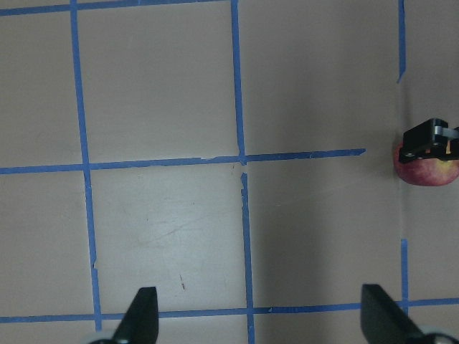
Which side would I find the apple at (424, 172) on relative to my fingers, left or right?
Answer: right
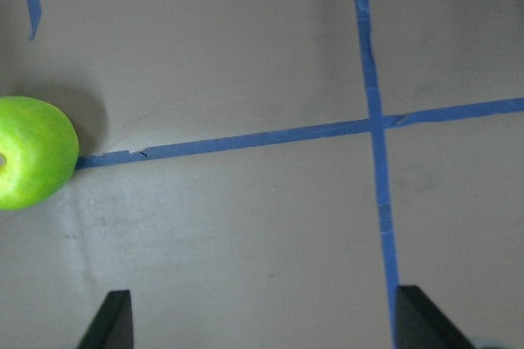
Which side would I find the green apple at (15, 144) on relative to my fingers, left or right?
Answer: left
